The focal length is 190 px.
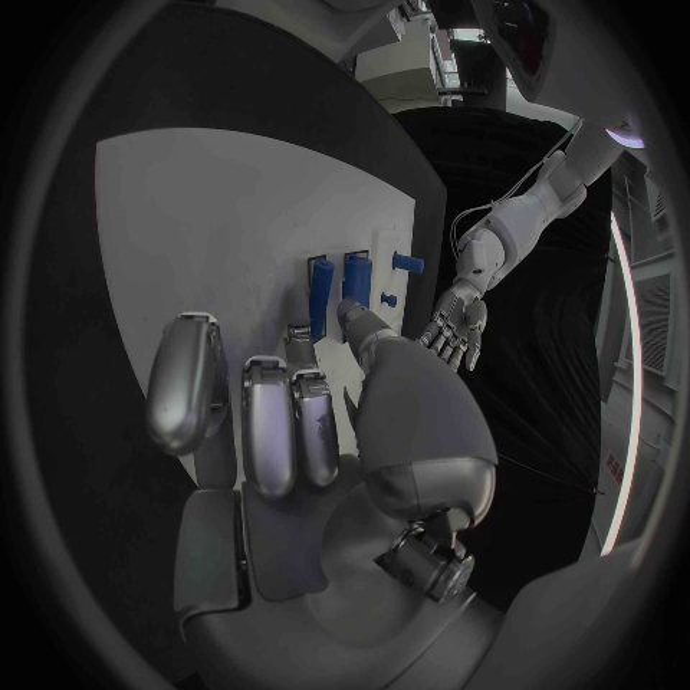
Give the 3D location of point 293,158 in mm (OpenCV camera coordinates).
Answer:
(-32, -103, 109)

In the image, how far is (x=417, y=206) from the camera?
0.320 metres

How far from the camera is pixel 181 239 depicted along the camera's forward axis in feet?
0.235

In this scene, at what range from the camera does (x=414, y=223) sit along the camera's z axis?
32.0 cm

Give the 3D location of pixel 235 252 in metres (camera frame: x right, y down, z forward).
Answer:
(-0.060, -0.043, 0.097)

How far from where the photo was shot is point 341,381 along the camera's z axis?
0.229 m

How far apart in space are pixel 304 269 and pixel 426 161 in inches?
15.07

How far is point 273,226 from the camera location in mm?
113

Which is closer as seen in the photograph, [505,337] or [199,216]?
[199,216]

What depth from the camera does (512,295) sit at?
27.88 inches

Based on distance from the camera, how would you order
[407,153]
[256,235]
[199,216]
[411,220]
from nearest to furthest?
[199,216], [256,235], [407,153], [411,220]

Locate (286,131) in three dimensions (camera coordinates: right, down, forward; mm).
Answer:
(-36, -116, 98)

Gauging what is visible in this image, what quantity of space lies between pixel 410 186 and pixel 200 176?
12.39 inches

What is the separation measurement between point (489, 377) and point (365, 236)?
951 millimetres

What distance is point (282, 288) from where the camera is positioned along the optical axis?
5.17 inches

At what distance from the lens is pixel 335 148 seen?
0.441 feet

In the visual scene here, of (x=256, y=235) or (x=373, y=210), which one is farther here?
(x=373, y=210)

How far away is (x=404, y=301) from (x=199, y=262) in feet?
1.116

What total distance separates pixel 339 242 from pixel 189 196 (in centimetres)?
12.6

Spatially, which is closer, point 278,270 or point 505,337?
point 278,270

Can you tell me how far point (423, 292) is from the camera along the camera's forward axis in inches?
18.73

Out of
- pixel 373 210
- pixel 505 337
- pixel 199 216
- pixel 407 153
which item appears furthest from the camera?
pixel 505 337

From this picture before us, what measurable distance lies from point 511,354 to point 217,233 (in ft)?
3.609
